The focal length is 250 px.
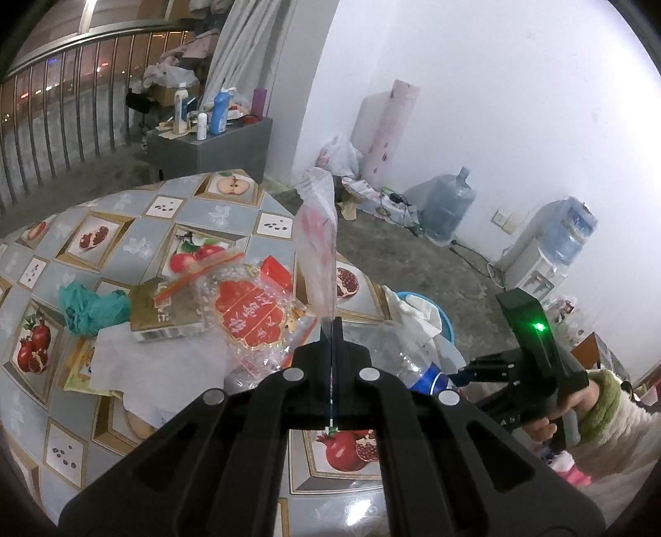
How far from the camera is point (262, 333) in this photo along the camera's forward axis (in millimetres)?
231

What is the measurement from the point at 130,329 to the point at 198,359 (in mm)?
80

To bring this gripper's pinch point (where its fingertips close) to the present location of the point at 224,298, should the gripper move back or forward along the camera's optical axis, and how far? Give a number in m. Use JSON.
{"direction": "forward", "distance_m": 0.090}

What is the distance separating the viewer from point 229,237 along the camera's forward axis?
366 millimetres

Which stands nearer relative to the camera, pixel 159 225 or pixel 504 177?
pixel 159 225

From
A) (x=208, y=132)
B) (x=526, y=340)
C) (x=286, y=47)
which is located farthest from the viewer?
(x=286, y=47)

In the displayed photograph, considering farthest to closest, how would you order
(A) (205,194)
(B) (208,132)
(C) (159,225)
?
(B) (208,132) > (A) (205,194) > (C) (159,225)

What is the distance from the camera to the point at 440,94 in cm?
117.3

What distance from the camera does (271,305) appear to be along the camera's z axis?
24.6cm

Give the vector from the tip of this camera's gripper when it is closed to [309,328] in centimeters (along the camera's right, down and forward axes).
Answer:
(-2.6, 4.2, 15.5)

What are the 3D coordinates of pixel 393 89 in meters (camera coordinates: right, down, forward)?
(0.352, -0.991, 1.181)

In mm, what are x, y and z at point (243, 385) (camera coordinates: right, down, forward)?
(-85, 117, 211)

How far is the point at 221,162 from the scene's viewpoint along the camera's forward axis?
930 millimetres

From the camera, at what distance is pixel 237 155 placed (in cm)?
102.3

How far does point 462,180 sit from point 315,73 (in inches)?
39.06

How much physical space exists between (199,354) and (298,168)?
1365 mm

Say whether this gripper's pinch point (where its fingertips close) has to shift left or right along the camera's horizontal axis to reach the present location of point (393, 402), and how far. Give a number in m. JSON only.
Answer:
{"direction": "right", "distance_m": 0.017}

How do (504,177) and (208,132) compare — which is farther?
(504,177)

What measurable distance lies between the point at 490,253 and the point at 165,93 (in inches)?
90.25

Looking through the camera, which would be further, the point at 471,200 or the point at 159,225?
the point at 471,200

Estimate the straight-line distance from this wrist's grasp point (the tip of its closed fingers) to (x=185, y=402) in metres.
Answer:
0.152

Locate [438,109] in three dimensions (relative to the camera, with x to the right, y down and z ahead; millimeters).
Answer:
(635, -921, 1230)

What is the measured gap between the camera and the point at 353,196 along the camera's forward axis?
1388mm

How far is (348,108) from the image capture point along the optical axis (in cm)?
140.6

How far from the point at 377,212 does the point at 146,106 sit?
1631mm

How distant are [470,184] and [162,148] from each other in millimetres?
1654

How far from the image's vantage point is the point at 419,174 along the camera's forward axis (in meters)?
1.507
